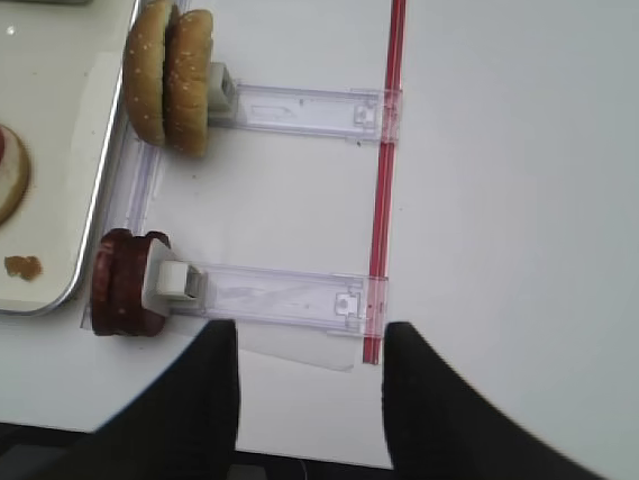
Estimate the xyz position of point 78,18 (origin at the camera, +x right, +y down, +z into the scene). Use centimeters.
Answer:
(-17.9, -16.4, 40.0)

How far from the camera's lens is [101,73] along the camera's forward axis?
15.36 inches

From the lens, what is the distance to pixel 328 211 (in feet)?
1.20

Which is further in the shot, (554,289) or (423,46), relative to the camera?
(423,46)

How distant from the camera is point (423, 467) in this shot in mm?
88

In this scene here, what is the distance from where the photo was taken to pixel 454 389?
0.09m

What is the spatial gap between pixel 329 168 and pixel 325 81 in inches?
2.58

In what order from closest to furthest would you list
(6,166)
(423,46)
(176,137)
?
(176,137)
(6,166)
(423,46)

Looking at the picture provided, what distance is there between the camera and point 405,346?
0.10 metres

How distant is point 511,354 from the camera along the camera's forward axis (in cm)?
34.2

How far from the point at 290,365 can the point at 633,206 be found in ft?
0.80

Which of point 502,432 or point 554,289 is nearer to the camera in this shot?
point 502,432

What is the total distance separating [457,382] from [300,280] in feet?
0.86

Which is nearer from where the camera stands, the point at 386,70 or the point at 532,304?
the point at 532,304

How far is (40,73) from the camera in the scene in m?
0.39

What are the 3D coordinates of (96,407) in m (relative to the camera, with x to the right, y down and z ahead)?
(-0.136, 0.101, 0.339)

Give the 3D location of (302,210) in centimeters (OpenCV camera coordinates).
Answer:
(-1.1, -2.0, 36.5)

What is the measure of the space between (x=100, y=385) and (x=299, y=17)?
285 mm

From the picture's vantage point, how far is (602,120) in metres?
0.38

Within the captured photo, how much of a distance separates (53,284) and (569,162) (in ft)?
1.14

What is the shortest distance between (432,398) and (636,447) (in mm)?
308

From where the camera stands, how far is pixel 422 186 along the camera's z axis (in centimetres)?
36.7

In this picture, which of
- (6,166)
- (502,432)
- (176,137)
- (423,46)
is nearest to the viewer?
(502,432)
